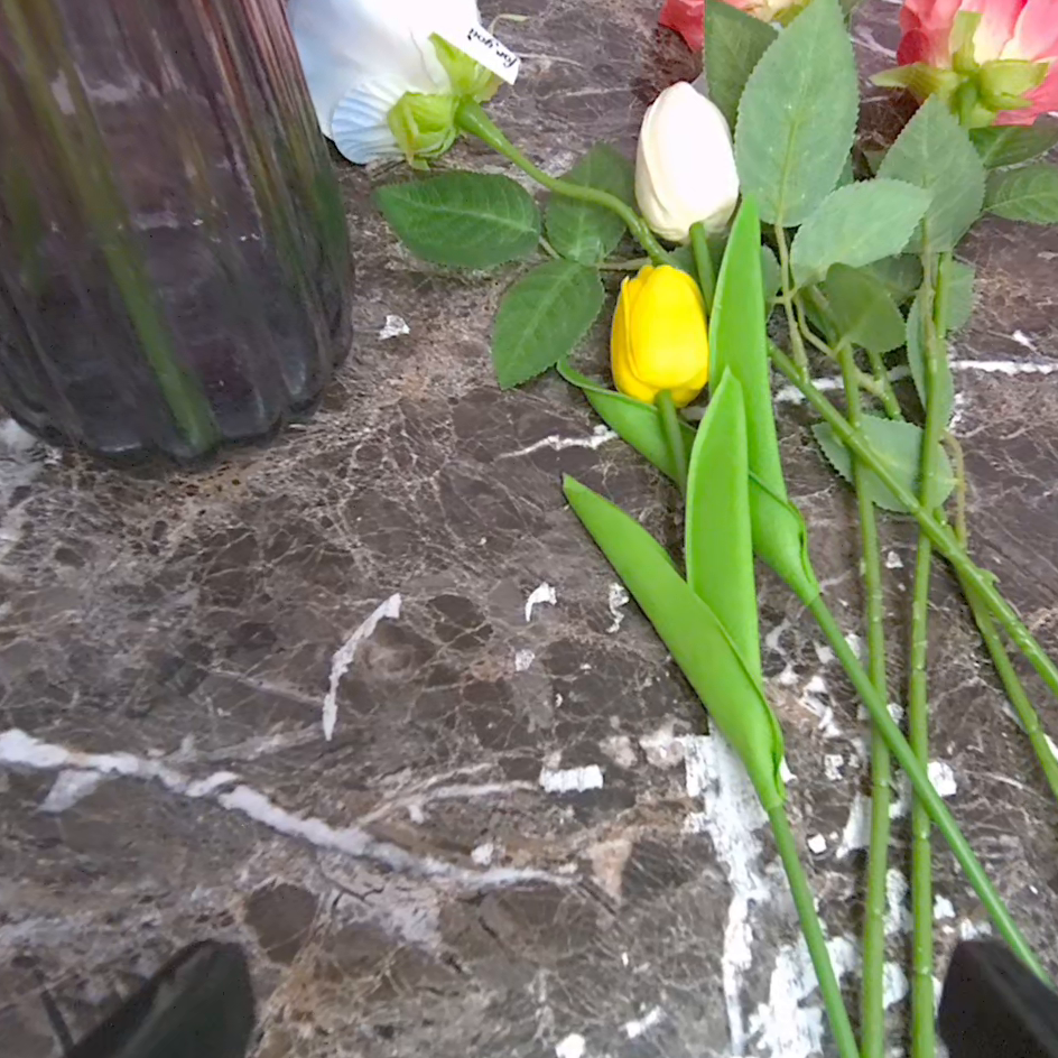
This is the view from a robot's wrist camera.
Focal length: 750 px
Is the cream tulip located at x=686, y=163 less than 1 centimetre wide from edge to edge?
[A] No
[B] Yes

[A]

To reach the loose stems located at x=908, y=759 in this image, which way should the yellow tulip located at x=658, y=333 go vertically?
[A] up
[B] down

[B]

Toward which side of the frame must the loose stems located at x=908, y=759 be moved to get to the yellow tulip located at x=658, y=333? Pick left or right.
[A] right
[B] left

[B]

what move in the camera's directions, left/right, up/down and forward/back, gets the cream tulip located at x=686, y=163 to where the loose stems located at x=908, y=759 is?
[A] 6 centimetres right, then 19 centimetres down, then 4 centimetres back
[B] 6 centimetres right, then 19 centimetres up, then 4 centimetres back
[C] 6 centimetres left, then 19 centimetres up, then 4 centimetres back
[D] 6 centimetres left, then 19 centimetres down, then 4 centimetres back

[A]

